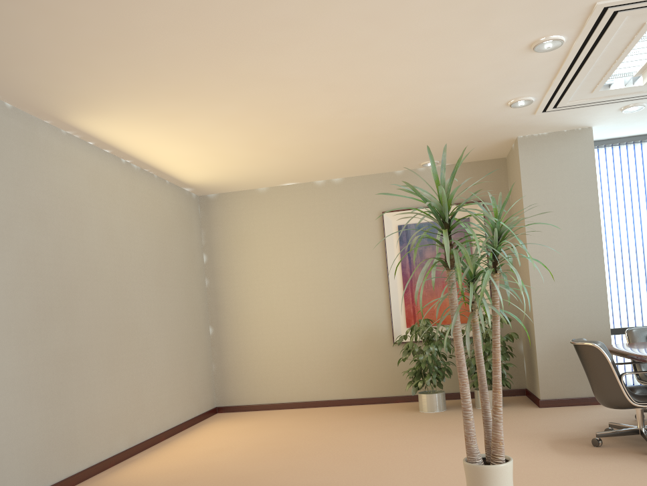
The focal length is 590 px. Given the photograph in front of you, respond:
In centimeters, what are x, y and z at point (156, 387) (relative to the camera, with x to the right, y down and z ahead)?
(-184, 159, 636)

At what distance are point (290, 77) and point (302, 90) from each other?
294mm

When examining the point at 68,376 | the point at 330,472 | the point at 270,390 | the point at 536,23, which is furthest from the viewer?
the point at 270,390

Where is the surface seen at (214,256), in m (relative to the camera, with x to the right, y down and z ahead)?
(-1.52, 0.19, 8.24)

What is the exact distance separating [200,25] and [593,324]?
5080 millimetres

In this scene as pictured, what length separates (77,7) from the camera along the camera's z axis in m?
3.43

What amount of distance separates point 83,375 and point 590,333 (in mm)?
5215

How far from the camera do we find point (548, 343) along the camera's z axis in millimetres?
6483

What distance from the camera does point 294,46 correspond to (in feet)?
13.5

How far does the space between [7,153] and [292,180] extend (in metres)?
3.93

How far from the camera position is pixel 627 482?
11.9 ft

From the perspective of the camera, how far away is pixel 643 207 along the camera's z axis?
719cm

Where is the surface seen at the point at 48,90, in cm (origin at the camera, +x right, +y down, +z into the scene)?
(-201, -111, 446)

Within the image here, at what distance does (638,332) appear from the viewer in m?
5.61

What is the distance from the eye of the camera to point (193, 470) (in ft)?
16.0

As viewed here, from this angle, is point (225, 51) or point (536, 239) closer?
point (225, 51)

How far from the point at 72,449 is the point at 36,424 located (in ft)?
1.70

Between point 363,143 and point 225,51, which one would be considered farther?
point 363,143

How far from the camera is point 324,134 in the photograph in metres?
6.08

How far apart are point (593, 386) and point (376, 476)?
190 centimetres

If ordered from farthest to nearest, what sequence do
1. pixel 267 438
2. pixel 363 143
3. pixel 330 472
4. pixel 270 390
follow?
pixel 270 390, pixel 363 143, pixel 267 438, pixel 330 472

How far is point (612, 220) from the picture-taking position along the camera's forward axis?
722cm

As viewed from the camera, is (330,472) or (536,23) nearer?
(536,23)
